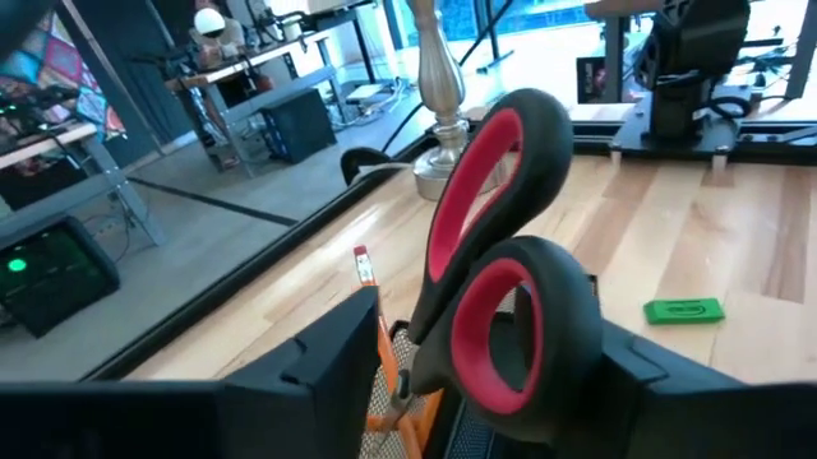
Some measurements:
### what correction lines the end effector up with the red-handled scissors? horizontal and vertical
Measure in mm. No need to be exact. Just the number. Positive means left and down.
(-5, -20)

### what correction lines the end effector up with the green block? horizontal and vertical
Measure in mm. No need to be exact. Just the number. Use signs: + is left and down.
(-202, 102)

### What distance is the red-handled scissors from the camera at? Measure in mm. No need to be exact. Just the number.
85

